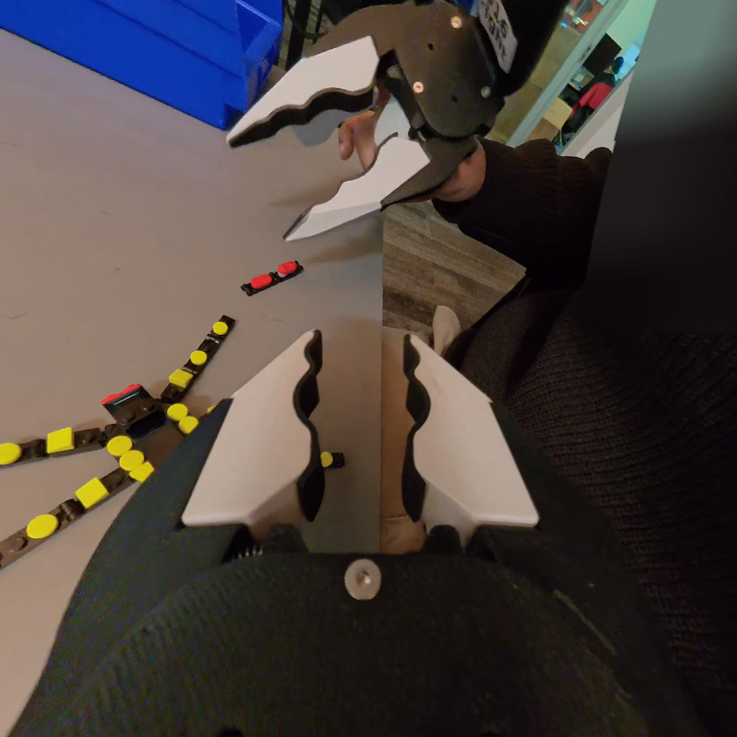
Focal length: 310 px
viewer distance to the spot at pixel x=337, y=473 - 7 in
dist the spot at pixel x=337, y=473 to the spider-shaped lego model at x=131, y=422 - 4 in
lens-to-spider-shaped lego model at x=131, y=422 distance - 5 in
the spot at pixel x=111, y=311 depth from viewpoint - 7 in
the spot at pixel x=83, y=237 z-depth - 7 in
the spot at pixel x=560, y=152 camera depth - 149 in
